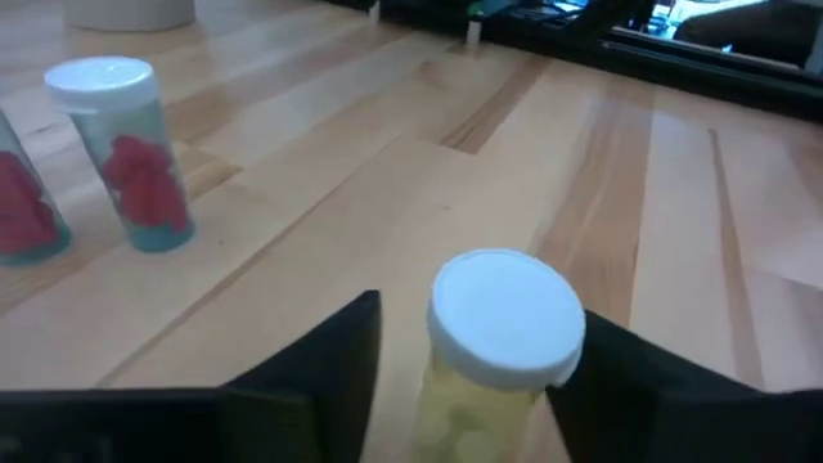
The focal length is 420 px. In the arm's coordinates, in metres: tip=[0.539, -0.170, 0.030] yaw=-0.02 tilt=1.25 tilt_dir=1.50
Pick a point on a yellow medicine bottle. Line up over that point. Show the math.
Yellow medicine bottle: pixel (507, 320)
Spot straight below the gripper: (433, 376)
Error right in the picture ~ 0.001 m
Error up in the picture ~ -0.028 m, after correcting for the viewing angle (in raw pixels, the point is above the landing spot)
Picture right, in the arm's axes = (cos(yaw), sin(yaw)) = (cos(-0.02), sin(-0.02)) = (1.000, -0.020)
Picture up, in the arm's axes = (-sin(yaw), cos(yaw)) = (0.020, 1.000)
Move = error right * picture right + error up * picture up = 0.001 * (1.000, -0.020) + (-0.028) * (0.020, 1.000) = (0.000, -0.028) m
Goal = tip + move = (0.539, -0.170) + (0.000, -0.028) = (0.539, -0.198) m
Distance to move = sqrt(0.000**2 + (-0.028)**2) = 0.028 m
Lined up to begin with (within 0.02 m)? 0.028 >= 0.02, so no
